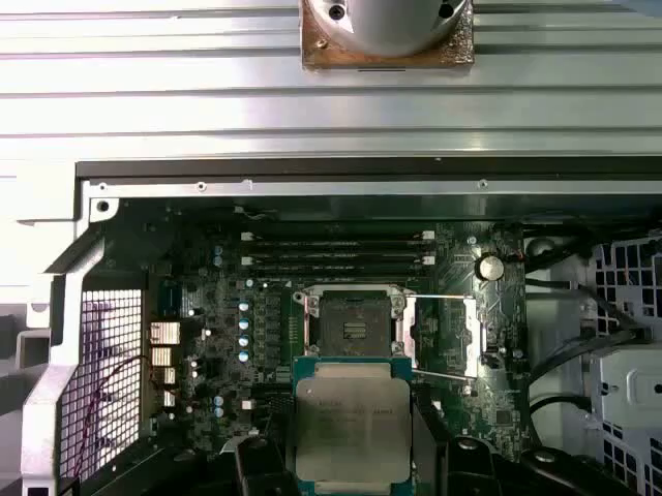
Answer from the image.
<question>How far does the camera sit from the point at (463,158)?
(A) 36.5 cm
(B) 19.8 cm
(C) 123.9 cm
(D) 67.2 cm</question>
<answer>B</answer>
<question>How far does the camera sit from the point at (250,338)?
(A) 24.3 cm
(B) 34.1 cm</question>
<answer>B</answer>
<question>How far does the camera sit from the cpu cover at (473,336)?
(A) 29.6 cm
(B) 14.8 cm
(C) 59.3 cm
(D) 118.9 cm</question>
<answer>A</answer>
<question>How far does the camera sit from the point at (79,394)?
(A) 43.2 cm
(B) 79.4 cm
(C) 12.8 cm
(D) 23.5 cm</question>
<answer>D</answer>
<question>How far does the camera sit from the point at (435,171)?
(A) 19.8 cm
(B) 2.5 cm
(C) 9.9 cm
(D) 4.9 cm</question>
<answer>A</answer>
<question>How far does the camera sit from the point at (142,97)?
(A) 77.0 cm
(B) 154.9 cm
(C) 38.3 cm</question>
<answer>C</answer>
